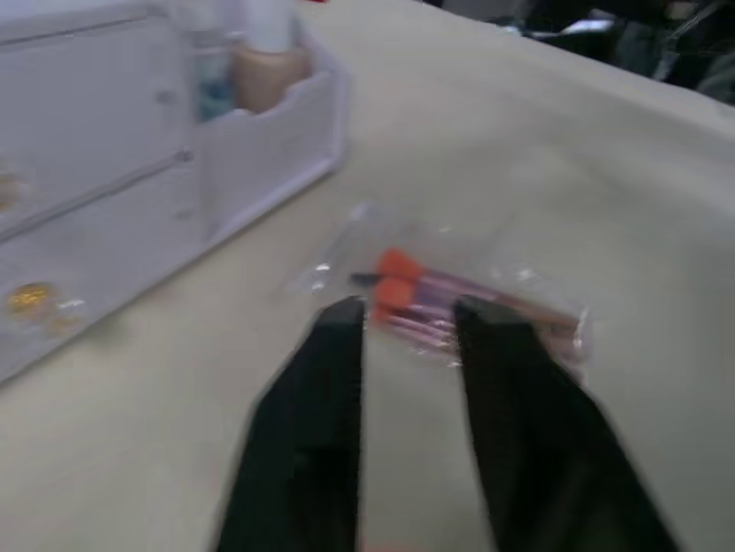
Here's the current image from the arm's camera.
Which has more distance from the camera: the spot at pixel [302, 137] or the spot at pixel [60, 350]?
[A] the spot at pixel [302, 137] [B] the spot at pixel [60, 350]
A
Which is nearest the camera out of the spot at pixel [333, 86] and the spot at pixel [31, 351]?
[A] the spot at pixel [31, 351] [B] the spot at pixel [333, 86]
A
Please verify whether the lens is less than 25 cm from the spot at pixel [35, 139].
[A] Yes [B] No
A
